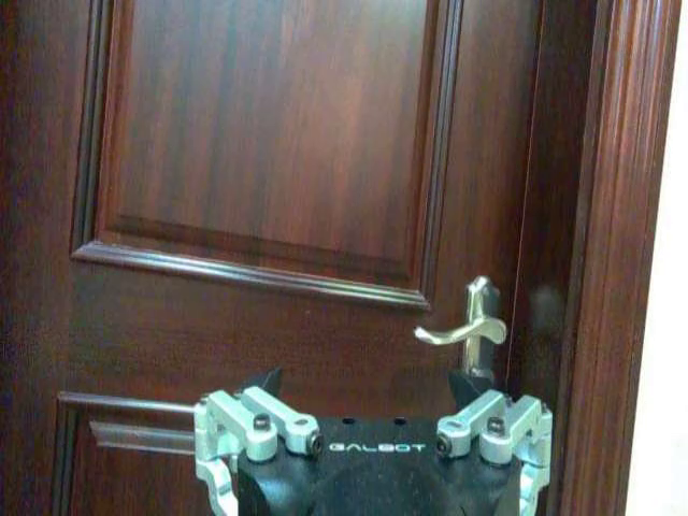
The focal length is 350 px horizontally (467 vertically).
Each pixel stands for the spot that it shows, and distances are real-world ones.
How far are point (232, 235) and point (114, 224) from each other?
140mm

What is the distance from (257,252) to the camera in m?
0.45

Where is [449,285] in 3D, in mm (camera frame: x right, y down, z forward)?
(134, 22, 475)

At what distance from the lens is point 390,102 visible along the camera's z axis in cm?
45.7

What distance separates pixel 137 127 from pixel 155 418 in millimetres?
270

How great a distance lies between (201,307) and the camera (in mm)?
443

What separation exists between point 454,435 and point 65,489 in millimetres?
513

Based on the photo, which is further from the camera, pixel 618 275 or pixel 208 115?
pixel 208 115

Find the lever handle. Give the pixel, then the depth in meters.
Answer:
[464,328], 0.435 meters

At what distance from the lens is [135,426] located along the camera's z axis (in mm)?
440

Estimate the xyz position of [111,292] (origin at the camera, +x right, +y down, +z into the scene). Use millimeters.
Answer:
(-292, 26, 429)

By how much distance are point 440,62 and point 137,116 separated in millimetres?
382

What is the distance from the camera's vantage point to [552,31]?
17.90 inches

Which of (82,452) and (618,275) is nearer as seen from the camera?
(618,275)

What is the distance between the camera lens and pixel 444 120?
466mm

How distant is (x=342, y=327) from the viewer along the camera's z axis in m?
0.46

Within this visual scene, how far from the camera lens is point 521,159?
0.48m
